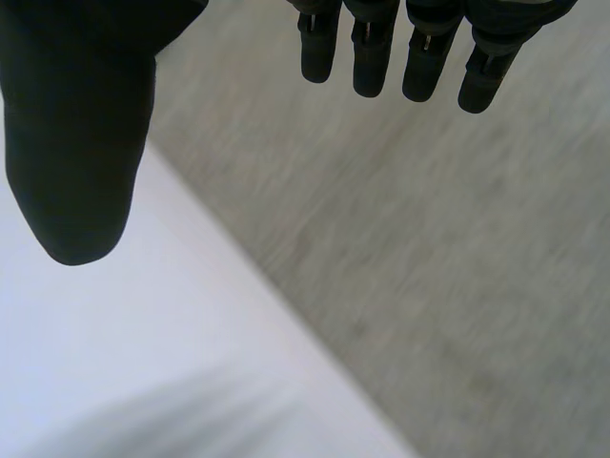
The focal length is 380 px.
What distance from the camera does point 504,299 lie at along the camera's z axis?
1.849 ft

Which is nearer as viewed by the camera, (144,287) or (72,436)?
(72,436)

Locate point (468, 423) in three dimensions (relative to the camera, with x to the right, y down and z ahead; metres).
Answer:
(0.253, 0.299, 0.564)

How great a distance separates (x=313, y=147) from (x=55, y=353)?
536 mm

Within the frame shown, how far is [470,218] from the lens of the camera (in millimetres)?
594

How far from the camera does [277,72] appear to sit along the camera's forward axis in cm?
76.3

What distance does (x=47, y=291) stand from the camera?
331mm

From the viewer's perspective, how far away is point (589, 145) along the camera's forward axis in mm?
542

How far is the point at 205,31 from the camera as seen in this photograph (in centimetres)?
85.2

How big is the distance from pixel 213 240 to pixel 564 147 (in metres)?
0.59

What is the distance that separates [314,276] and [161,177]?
0.37 metres

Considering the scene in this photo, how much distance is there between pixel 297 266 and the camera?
0.70 meters

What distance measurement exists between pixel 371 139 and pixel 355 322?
1.056 ft

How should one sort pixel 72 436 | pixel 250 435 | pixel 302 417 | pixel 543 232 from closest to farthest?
1. pixel 72 436
2. pixel 250 435
3. pixel 302 417
4. pixel 543 232

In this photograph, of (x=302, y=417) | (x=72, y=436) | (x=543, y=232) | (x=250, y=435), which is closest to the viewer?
(x=72, y=436)

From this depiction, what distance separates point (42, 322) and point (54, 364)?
42 mm

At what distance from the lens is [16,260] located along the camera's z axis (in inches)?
13.20

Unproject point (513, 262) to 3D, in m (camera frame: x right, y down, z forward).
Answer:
(0.320, 0.056, 0.564)

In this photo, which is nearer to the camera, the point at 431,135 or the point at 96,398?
the point at 96,398

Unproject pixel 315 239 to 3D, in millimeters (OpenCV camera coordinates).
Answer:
(24, 26, 694)

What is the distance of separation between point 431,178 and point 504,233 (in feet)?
0.46

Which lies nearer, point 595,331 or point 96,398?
point 96,398

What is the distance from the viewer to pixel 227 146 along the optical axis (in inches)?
31.19
